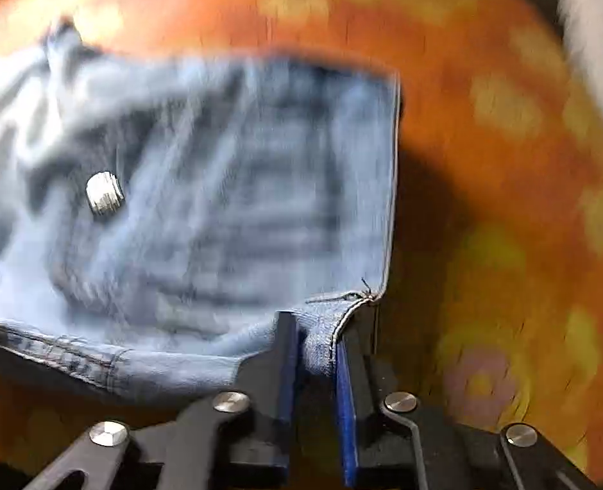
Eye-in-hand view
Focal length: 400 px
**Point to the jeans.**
(182,206)

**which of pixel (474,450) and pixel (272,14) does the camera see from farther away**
pixel (272,14)

